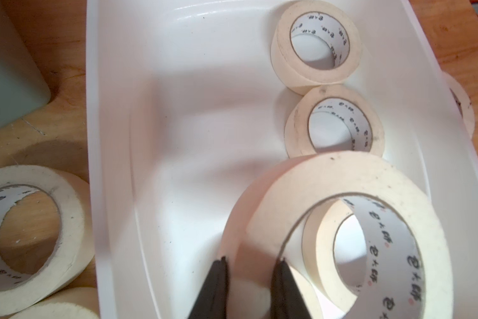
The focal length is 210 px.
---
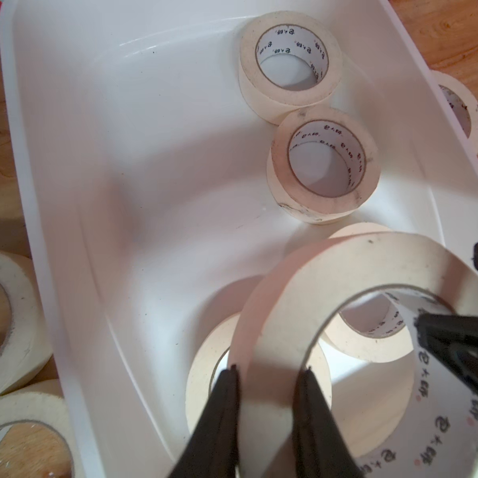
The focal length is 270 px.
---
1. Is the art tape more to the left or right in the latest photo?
right
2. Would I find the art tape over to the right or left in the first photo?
right
